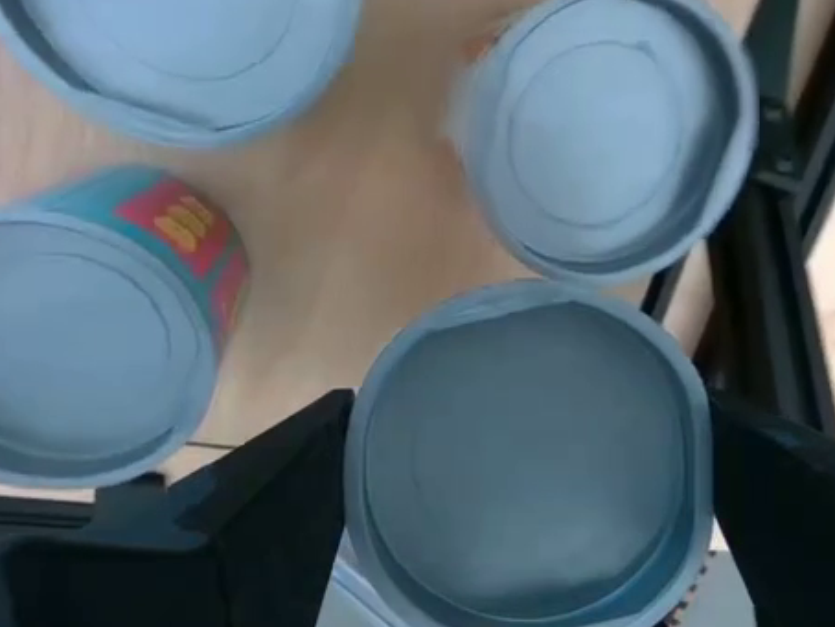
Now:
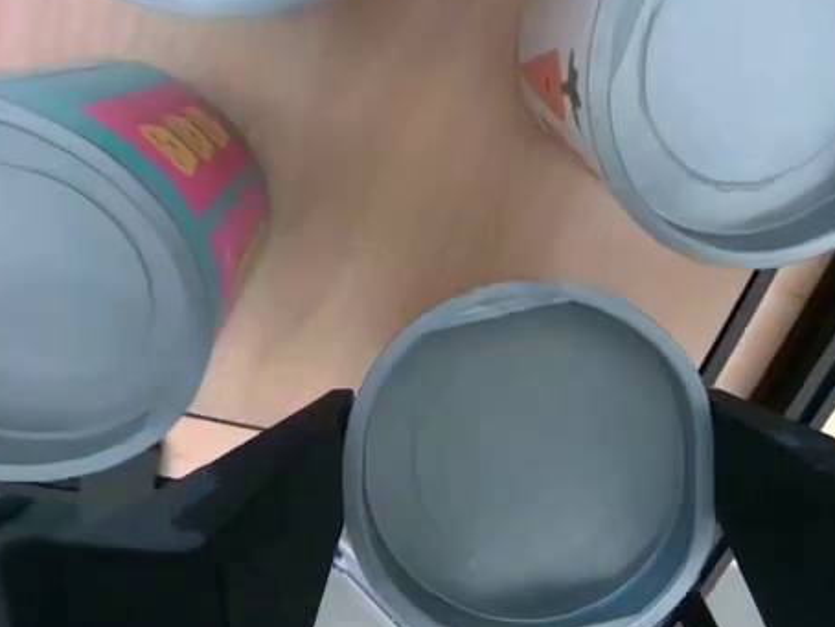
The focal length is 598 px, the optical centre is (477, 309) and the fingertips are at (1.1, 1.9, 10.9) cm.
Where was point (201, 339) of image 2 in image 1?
[208, 368]
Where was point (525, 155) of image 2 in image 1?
[451, 207]
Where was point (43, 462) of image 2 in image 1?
[83, 475]
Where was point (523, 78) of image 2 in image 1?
[442, 152]
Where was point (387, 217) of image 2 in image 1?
[346, 267]
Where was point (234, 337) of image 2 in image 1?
[230, 373]
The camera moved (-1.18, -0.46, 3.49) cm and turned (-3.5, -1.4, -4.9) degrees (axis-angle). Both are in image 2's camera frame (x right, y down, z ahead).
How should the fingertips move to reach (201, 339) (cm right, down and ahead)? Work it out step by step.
Same point in image 1: (208, 368)
Lens distortion: small
With the camera's turn undone = (208, 368) rotated by (3.5, 1.4, 4.9) degrees = (224, 309)
Disparity in y = 309 - 339 = -30 px
Pixels from centre = 309 - 309 = 0 px
Depth = (focal length × move down - pixels from centre × move ahead) / disparity = (598 × (-0.46) - 0 × 3.49) / (-30) = (-275.08 - 0) / (-30) = -275.08 / (-30) = 9.2 cm
Right of the camera = (x - centre x) × depth / focal length = (201 - 477) × 9.2 / 598 = -4.2 cm
Down from the camera = (y - centre y) × depth / focal length = (339 - 309) × 9.2 / 598 = 0.5 cm
Offset = (right, down, depth) - fingertips = (-4.2, 0.5, 9.2) - (1.1, 1.9, 10.9) = (-5.3, -1.4, -1.7) cm
Would closing now pinch that exact spot? no
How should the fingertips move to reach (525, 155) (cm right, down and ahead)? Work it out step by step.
Same point in image 1: (451, 207)
Lens distortion: small
With the camera's turn undone = (451, 207) rotated by (3.5, 1.4, 4.9) degrees = (476, 168)
Disparity in x = 476 - 525 = -49 px
Pixels from centre = 476 - 477 = -1 px
Depth = (focal length × move right - pixels from centre × move ahead) / disparity = (598 × (-1.18) - (-1) × 3.49) / (-49) = (-705.64 - (-3.49)) / (-49) = -702.15 / (-49) = 14.3 cm
Right of the camera = (x - centre x) × depth / focal length = (525 - 477) × 14.3 / 598 = 1.1 cm
Down from the camera = (y - centre y) × depth / focal length = (155 - 309) × 14.3 / 598 = -3.7 cm
Offset = (right, down, depth) - fingertips = (1.1, -3.7, 14.3) - (1.1, 1.9, 10.9) = (0.0, -5.6, 3.4) cm
Would closing now pinch that exact spot? no
